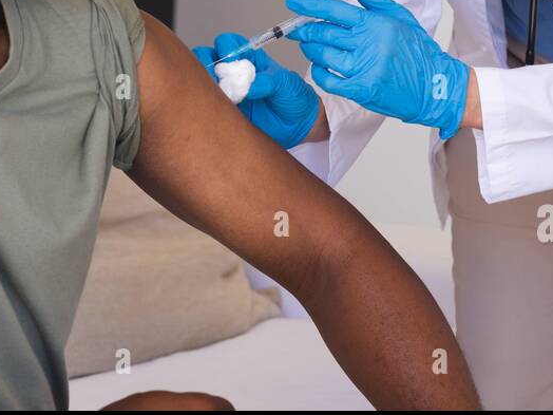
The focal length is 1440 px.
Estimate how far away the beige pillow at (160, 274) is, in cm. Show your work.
Edges: (76, 311), (280, 310)
True size ≈ 27.2 cm
Size in the image = √((280 − 76)² + (311 − 310)²) = 204 px
Depth = focal length × true size / size in the image = 1440 × 27.2 / 204 = 192.0 cm
